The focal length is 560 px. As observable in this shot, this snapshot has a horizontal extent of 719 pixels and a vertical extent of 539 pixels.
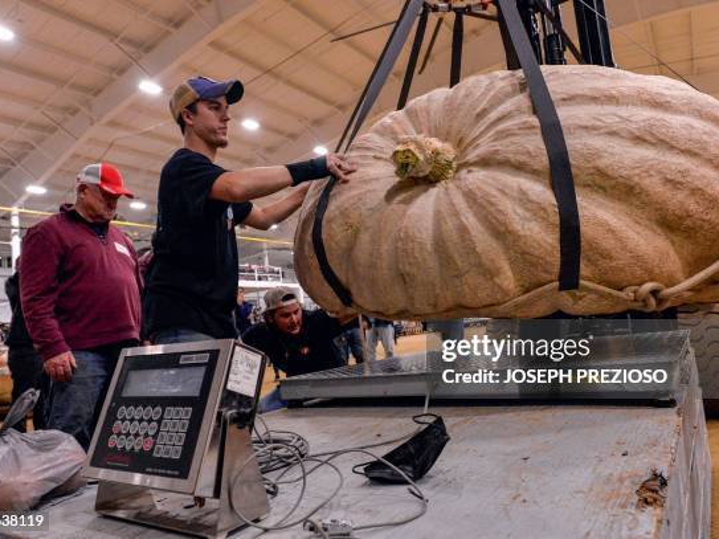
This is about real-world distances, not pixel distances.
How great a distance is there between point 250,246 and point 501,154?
976 inches

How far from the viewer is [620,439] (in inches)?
49.7

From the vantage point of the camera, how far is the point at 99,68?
11.4 meters

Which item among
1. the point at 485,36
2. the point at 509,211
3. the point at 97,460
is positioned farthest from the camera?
the point at 485,36

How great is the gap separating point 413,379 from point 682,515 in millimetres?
925

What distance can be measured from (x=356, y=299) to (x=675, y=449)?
0.85 meters

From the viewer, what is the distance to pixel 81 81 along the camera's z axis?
1170 cm

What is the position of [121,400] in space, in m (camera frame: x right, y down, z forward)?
(-0.49, 0.27, 1.16)

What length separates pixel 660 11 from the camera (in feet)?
32.0

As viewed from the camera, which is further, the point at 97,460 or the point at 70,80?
the point at 70,80

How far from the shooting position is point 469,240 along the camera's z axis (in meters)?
1.37

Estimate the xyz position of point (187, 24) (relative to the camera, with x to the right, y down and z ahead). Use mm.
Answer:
(-3139, -4465, 10225)

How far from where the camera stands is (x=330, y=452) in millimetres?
1374

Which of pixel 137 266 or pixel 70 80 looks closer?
pixel 137 266

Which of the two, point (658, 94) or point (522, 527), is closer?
point (522, 527)

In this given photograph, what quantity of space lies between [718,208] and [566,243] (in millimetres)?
370

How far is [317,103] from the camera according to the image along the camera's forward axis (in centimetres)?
1417

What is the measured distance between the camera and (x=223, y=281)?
1.93 metres

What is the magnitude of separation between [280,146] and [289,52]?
4561 millimetres

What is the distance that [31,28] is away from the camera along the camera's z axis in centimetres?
955

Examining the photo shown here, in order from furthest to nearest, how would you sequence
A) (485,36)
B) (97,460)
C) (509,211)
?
1. (485,36)
2. (509,211)
3. (97,460)

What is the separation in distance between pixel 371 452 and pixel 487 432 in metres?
0.32

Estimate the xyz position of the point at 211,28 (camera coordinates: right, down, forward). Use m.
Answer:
(-2.60, -4.22, 9.83)
